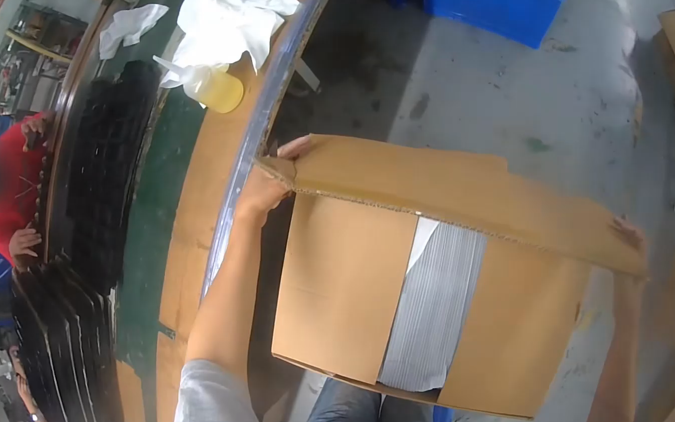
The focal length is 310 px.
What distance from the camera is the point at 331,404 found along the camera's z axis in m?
0.571

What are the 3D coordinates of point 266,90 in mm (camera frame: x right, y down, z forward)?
(-116, -198, 466)

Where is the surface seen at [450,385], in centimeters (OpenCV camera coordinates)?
(19.0, 29.0, 43.5)

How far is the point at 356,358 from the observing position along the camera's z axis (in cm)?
48.7

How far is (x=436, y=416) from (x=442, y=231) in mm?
677

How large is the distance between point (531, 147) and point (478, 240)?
31.26 inches

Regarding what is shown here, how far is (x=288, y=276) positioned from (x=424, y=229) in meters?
0.244

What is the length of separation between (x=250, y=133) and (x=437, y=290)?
1.276ft

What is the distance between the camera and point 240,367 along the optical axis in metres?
0.287

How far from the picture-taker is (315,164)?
1.266 ft

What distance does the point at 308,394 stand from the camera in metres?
1.212

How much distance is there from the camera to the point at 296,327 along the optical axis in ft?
1.683

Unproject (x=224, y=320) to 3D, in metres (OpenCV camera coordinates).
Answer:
(-0.124, 0.115, 0.303)

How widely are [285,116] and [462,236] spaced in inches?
39.89

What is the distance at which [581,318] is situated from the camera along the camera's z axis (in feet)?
3.145

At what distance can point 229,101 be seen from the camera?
0.482 m

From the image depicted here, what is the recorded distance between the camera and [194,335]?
0.287m
